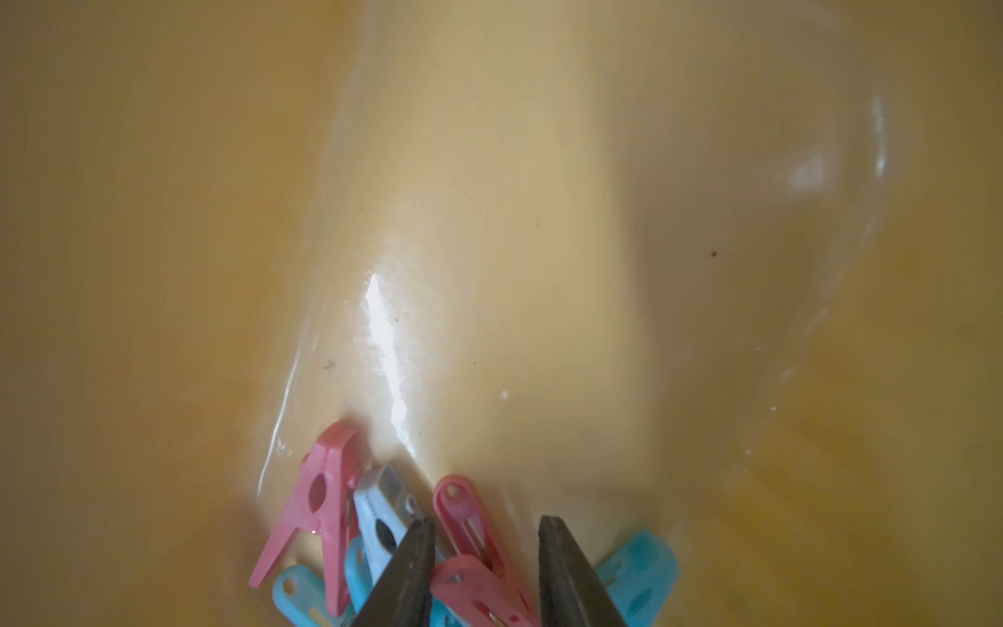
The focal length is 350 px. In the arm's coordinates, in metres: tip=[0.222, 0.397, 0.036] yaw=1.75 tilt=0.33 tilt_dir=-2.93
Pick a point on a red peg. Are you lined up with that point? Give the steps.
Red peg: pixel (478, 588)
Spot straight below the gripper: (489, 504)
Offset right in the image ≈ -0.002 m
Offset up in the image ≈ -0.014 m
Image right, in the arm's axes = (cos(yaw), sin(yaw)) = (cos(1.75), sin(1.75)) = (-0.178, 0.984)
Image up, in the arm's axes = (-sin(yaw), cos(yaw)) = (-0.984, -0.178)
Move = offset right * image right + offset up * image up = -0.002 * (-0.178, 0.984) + (-0.014) * (-0.984, -0.178) = (0.014, 0.001) m
Goal = tip + move = (0.222, 0.397) + (0.014, 0.001) = (0.236, 0.398) m
Length of the move = sqrt(0.014^2 + 0.001^2) = 0.014 m
Lined up (within 0.02 m)? 0.014 < 0.02, so yes
